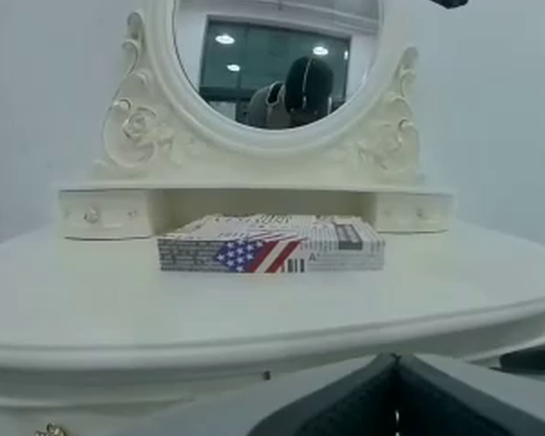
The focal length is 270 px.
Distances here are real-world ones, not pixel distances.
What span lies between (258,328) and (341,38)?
628 mm

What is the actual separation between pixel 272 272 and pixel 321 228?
3.53 inches

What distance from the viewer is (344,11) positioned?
1.803ft

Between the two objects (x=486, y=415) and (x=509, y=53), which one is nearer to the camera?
(x=486, y=415)

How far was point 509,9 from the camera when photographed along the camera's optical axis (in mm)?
495

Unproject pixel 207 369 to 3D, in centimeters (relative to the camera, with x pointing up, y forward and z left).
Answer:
(-10.4, 19.1, 5.2)

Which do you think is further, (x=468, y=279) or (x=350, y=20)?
(x=350, y=20)

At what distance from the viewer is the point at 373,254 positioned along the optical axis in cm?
29.1

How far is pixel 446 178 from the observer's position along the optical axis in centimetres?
57.3

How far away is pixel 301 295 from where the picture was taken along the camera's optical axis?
249 mm

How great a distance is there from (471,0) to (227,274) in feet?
2.90

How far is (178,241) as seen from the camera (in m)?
0.32

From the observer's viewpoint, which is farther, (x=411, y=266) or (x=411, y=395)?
(x=411, y=266)

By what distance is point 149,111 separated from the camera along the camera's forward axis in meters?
0.54

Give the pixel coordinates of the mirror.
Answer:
[277,56]

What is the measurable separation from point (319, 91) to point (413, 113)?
0.22 metres

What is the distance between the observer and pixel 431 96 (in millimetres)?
544

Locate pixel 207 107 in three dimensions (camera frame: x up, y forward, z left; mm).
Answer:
(210, 550, 135)
